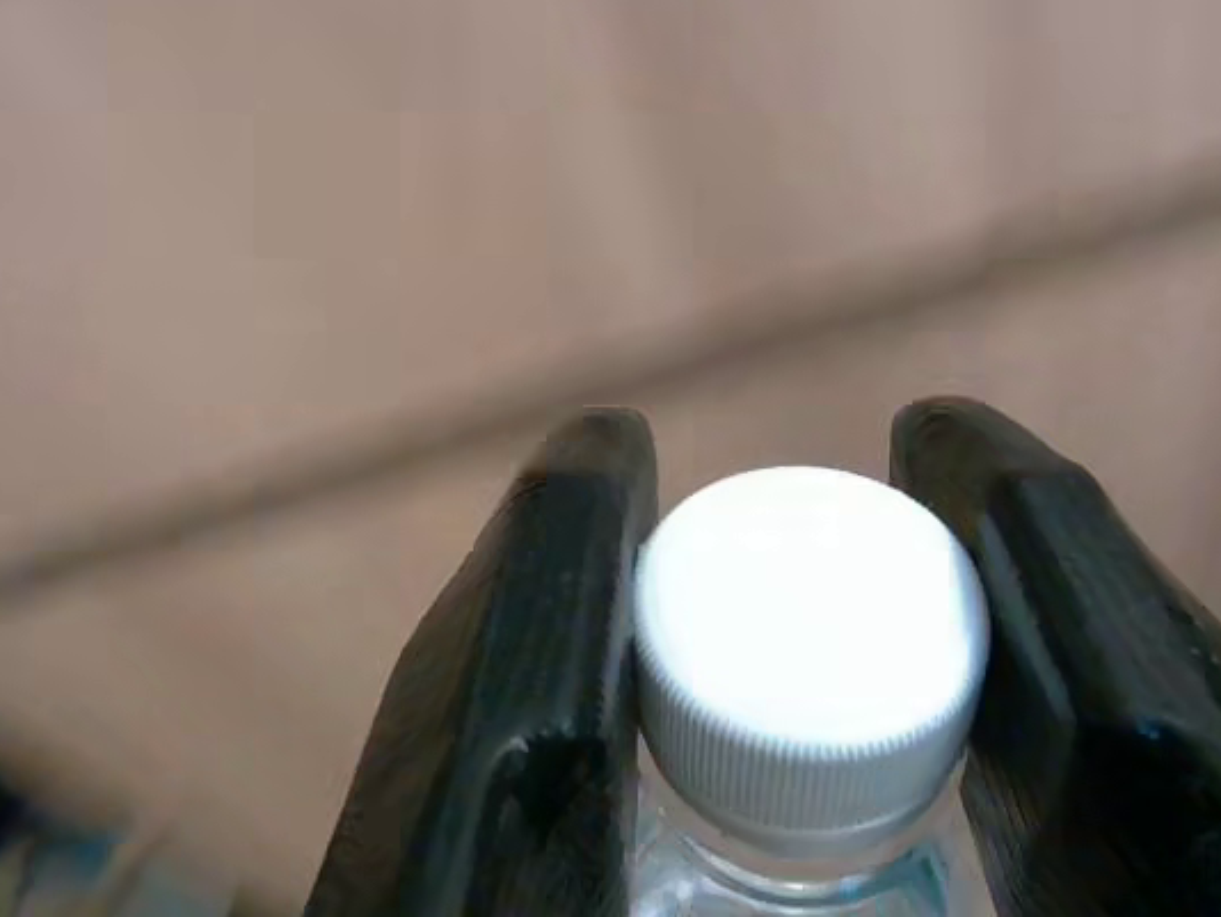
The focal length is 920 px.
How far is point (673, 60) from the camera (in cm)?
21.4
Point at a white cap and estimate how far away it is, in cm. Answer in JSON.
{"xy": [812, 614], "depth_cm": 7.0}
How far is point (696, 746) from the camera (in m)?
0.067
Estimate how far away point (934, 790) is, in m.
0.069
